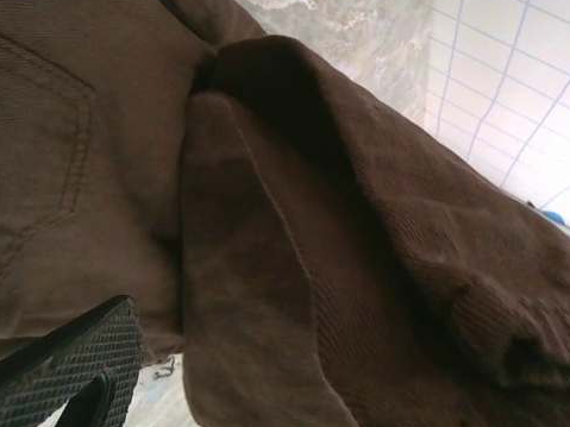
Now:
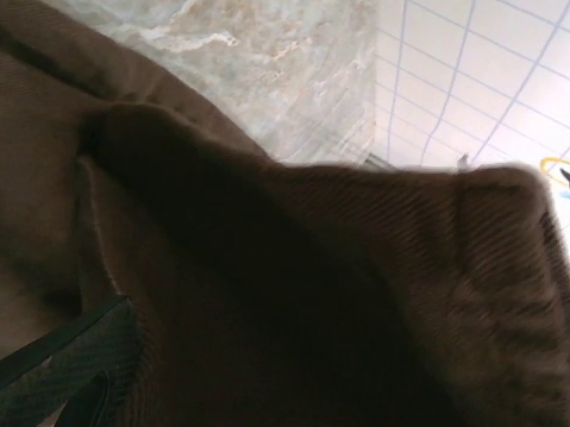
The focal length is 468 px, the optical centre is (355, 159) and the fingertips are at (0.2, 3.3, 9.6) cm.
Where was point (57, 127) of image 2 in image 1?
[177, 61]
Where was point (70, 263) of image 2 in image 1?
[171, 203]
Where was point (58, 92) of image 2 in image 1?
[179, 29]
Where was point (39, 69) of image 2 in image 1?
[165, 6]
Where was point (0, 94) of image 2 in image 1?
[141, 20]
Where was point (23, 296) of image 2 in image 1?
[136, 226]
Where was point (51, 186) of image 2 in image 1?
[165, 122]
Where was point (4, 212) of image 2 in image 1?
[127, 141]
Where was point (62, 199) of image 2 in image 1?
[172, 137]
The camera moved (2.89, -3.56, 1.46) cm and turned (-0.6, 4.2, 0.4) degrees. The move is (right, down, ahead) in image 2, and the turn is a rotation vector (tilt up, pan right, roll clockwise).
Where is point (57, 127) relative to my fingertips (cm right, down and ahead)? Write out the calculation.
Match in image 1: (177, 61)
Lens distortion: small
Corrected for the turn = (177, 61) rotated by (0.6, -4.2, -0.4) degrees = (135, 54)
Shift in x = 135 − 57 = 78 px
Pixels from centre = 135 − 355 = -220 px
Depth = (focal length × move right − pixels from centre × move ahead) ÷ shift = (468 × 2.89 − (-220) × 1.46) ÷ 78 = (1352.52 − (-321.2)) ÷ 78 = 1673.72 ÷ 78 = 21.5 cm
Right of the camera ≈ -13.9 cm
Down from the camera ≈ -1.4 cm
From the fingertips = (right, down, depth) − fingertips = (-13.9, -1.4, 21.5) − (0.2, 3.3, 9.6) = (-14.1, -4.7, 11.9) cm
Between the fingers? no
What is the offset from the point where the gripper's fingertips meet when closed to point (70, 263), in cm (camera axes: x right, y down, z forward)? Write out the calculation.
Match in image 1: (171, 203)
Lens distortion: small
Corrected for the turn = (171, 203) rotated by (0.6, -4.2, -0.4) degrees = (131, 201)
Shift in y = 201 − 263 = -62 px
Pixels from centre = 201 − 159 = 42 px
Depth = (focal length × move down − pixels from centre × move ahead) ÷ shift = (468 × (-3.56) − 42 × 1.46) ÷ (-62) = (-1666.08 − 61.32) ÷ (-62) = -1727.4 ÷ (-62) = 27.9 cm
Right of the camera ≈ -17.2 cm
Down from the camera ≈ 6.3 cm
From the fingertips = (right, down, depth) − fingertips = (-17.2, 6.3, 27.9) − (0.2, 3.3, 9.6) = (-17.4, 3.0, 18.3) cm
Between the fingers? no
